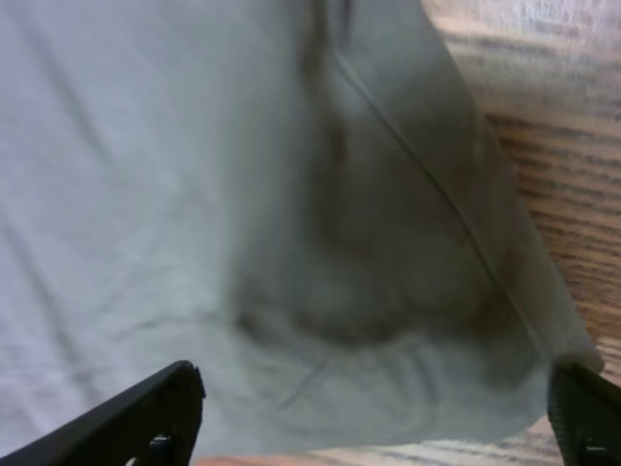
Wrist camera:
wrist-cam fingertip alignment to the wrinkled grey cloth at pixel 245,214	39 mm left, 24 mm up
